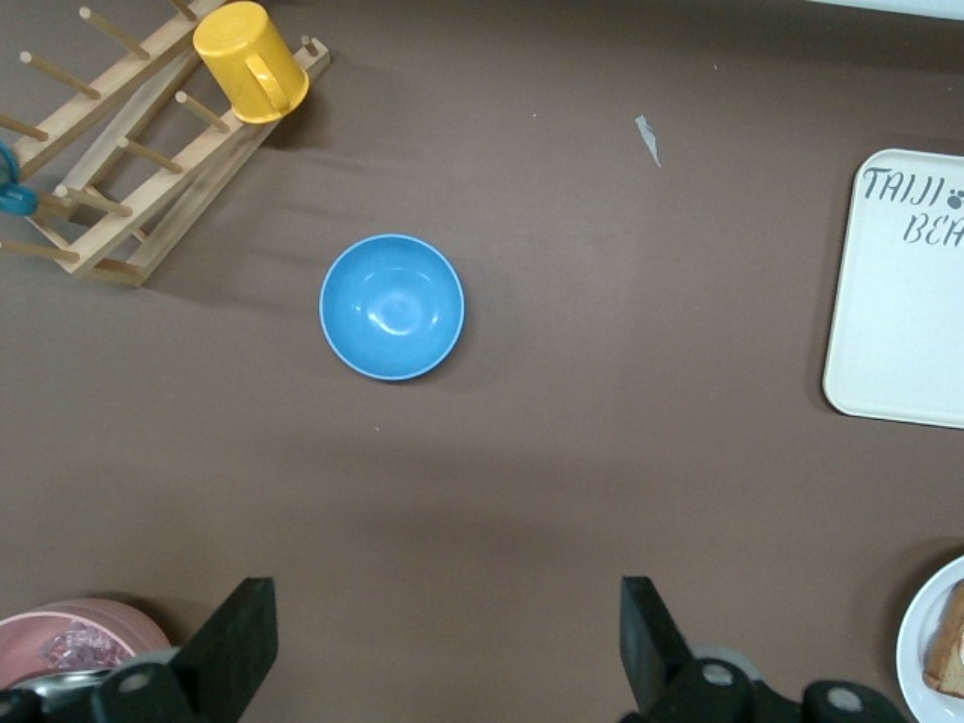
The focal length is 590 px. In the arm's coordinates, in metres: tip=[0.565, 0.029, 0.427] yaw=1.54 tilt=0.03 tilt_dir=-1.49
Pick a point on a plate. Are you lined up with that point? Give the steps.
Plate: pixel (393, 300)
Spot straight below the gripper: (489, 391)
Offset right in the image ≈ -0.093 m
Offset up in the image ≈ 0.092 m
Image right, in the arm's axes = (cos(yaw), sin(yaw)) = (cos(1.54), sin(1.54)) = (0.031, 1.000)
Image up, in the arm's axes = (-sin(yaw), cos(yaw)) = (-1.000, 0.031)
Move = offset right · image right + offset up · image up = -0.093 · (0.031, 1.000) + 0.092 · (-1.000, 0.031) = (-0.095, -0.090) m
New position = tip + move = (0.565, 0.029) + (-0.095, -0.090) = (0.470, -0.061) m
Distance to move = √((-0.095)² + (-0.090)²) = 0.131 m
Lined up (within 0.02 m)? 0.131 ≥ 0.02, so no
